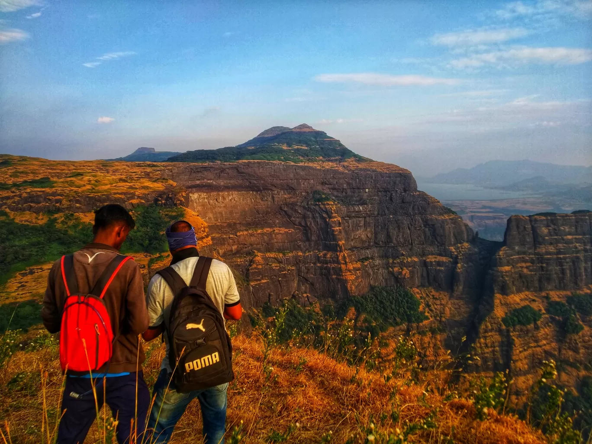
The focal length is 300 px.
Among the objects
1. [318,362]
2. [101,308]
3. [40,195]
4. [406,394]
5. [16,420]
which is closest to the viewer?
[101,308]

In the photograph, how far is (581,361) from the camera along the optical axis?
105 ft

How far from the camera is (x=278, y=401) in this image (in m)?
3.80

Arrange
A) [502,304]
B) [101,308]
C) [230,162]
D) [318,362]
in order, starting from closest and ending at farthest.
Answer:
[101,308] → [318,362] → [502,304] → [230,162]

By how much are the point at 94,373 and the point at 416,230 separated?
48.9 metres

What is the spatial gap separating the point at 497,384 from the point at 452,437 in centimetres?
71

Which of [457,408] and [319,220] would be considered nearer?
[457,408]

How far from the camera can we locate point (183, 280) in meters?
2.50

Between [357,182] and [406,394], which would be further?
[357,182]

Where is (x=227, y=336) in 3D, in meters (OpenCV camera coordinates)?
(-0.58, 0.97, 2.56)

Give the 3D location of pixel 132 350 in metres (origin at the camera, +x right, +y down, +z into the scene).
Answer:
(-1.32, 1.03, 2.44)

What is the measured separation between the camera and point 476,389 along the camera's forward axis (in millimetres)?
3631

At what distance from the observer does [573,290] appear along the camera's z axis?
38.9m

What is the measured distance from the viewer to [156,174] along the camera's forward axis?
3744cm

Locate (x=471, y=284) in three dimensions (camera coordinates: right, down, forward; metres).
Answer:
(24.67, 8.85, 42.59)

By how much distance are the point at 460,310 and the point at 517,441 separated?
43666mm

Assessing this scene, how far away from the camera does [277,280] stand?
125ft

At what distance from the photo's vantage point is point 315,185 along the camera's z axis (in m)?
47.4

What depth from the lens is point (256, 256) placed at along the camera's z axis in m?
38.2

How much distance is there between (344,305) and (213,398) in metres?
38.5

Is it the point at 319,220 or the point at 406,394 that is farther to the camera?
the point at 319,220

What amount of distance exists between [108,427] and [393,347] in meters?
3.60

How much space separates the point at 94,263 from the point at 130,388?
1.05 metres
